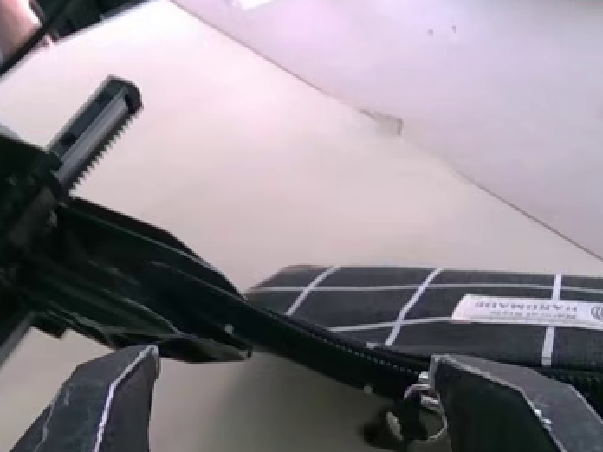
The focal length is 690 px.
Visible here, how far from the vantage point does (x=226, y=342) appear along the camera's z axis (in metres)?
0.184

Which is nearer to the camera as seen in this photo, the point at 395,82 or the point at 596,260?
the point at 596,260

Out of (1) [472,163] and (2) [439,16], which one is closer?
(1) [472,163]

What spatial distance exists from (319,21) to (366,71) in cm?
9.9

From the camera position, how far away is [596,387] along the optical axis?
151 millimetres

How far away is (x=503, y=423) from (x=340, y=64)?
1.254ft

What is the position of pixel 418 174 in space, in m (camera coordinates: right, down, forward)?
(0.054, -0.024, 0.330)

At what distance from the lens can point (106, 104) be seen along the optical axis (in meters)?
0.204

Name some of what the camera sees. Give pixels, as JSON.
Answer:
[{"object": "zipper slider", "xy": [402, 421]}]

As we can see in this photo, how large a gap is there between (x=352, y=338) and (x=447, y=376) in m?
0.082

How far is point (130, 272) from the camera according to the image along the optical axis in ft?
0.629

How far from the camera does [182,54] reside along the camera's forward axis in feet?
1.714

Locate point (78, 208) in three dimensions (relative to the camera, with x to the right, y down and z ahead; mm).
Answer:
(-64, -5, 195)

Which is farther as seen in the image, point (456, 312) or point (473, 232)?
point (473, 232)

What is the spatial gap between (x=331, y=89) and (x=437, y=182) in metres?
0.124

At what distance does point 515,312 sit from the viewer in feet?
0.599

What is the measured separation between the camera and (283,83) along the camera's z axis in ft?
1.453

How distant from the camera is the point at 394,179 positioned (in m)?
0.332
